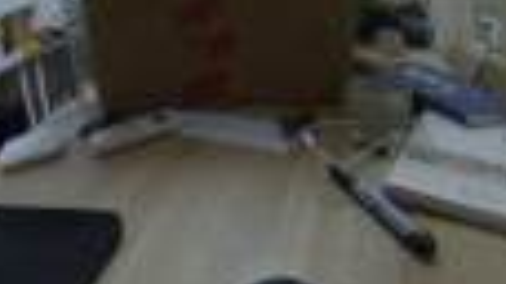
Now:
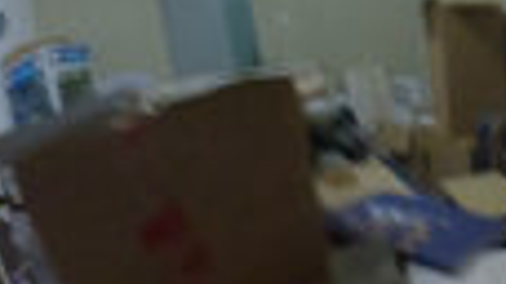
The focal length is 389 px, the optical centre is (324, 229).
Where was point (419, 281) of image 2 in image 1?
[429, 119]
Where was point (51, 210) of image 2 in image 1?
out of view
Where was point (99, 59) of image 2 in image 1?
out of view
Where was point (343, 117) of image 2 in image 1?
[413, 8]
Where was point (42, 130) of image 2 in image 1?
out of view
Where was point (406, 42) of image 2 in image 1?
out of view
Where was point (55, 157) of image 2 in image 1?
out of view
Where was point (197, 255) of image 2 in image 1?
[224, 41]
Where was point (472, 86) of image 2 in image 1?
out of view
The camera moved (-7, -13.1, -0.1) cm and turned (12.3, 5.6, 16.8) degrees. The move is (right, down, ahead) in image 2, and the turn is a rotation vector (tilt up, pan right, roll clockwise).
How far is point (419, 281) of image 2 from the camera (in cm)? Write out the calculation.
Match in image 1: (429, 119)
Lens distortion: too large to triangulate
Depth by eye ≈ 50.4 cm
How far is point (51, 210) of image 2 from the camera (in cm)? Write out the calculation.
Match in image 1: out of view, so can't triangulate
Depth by eye ≈ 42.6 cm
